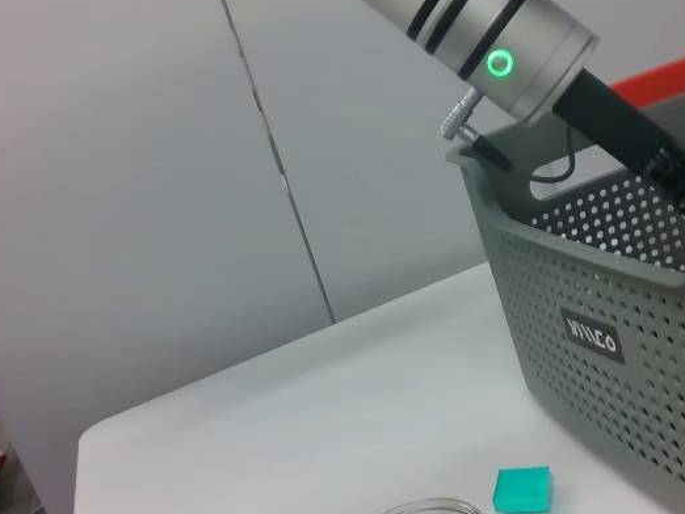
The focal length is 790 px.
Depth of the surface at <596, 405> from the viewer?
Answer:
47.7 cm
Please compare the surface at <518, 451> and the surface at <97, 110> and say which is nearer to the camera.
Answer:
the surface at <518, 451>
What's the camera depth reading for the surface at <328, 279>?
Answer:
96.0 cm
